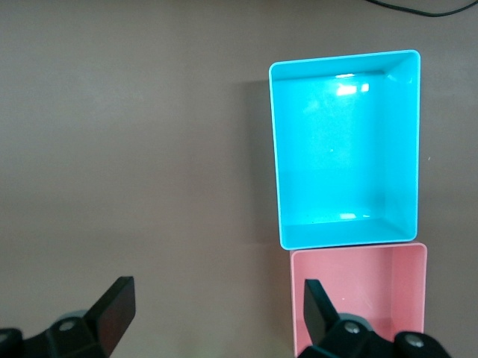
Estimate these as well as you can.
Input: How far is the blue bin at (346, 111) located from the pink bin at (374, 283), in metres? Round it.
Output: roughly 0.37 metres
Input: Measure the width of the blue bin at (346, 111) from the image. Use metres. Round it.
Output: 0.25 metres or so.
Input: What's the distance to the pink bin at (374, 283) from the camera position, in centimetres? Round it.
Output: Estimated at 63 centimetres.
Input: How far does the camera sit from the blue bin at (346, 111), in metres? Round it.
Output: It's 0.57 metres away.
